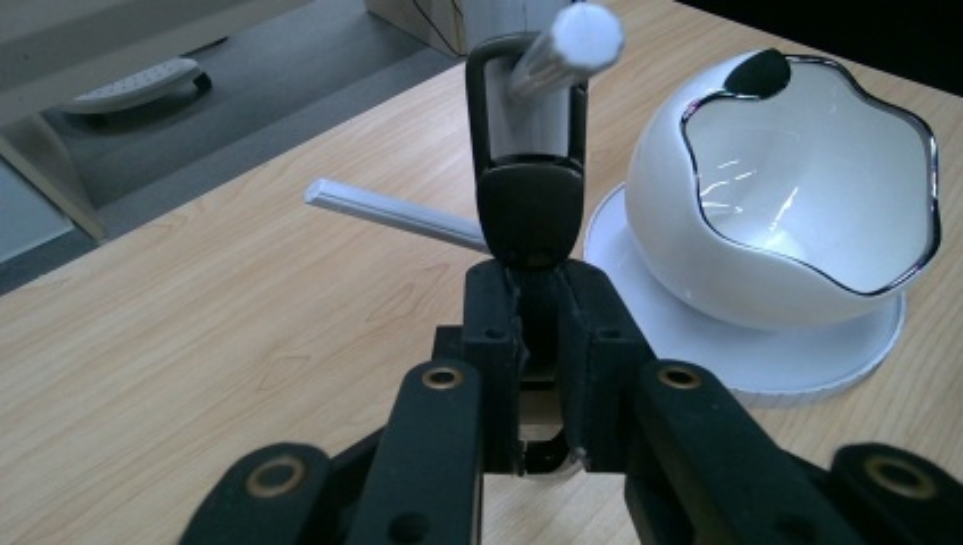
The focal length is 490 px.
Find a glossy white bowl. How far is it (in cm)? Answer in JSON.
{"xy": [784, 214], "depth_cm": 27.2}
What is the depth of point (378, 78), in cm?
151.4
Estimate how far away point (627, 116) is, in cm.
38.7
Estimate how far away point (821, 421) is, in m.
0.232
